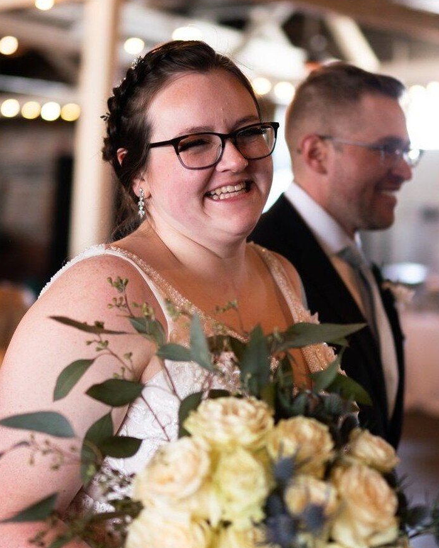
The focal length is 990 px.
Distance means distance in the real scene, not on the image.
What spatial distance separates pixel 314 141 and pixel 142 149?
3.45 feet

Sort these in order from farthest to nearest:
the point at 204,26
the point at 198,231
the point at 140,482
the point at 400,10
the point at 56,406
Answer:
the point at 204,26, the point at 400,10, the point at 198,231, the point at 56,406, the point at 140,482

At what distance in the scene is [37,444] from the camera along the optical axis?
49.1 inches

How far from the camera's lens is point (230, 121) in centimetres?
152

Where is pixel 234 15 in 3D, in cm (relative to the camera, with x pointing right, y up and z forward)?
(18, 304, 1164)

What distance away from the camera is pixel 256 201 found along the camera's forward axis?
155cm

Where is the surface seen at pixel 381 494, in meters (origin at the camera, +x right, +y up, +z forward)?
(0.17, -0.23, 1.02)

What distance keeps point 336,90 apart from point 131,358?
1.43 m

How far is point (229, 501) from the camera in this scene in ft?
3.26

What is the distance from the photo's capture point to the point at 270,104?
14331 mm

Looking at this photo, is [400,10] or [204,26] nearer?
[400,10]

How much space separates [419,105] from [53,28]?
448 cm

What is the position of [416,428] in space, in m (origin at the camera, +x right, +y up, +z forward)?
(1.67, -1.31, 8.43)

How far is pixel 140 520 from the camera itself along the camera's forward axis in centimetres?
102

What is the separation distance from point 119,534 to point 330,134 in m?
1.60

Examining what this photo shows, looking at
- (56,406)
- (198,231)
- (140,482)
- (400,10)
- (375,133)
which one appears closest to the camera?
(140,482)

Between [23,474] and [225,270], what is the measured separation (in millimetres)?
549

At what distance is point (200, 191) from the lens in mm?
1522

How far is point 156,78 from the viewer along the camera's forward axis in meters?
1.57

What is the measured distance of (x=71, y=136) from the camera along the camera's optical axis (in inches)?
653

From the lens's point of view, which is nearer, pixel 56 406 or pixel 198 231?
pixel 56 406

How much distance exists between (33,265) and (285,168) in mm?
5170
